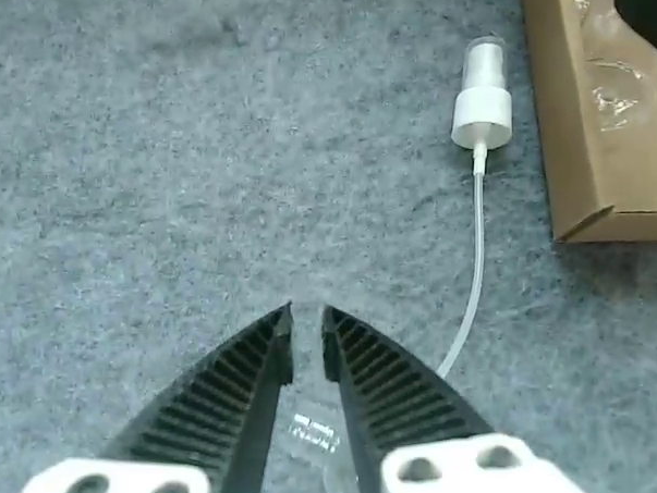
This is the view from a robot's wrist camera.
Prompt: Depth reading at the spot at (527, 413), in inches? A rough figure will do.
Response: approximately 7 inches

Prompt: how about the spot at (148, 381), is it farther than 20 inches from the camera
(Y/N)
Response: N

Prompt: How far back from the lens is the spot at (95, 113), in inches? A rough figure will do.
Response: approximately 9 inches

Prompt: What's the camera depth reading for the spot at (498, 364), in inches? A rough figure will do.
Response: approximately 7 inches

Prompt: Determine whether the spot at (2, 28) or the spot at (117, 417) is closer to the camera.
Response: the spot at (117, 417)

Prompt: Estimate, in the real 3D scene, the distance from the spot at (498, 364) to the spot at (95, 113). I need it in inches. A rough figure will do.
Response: approximately 8 inches

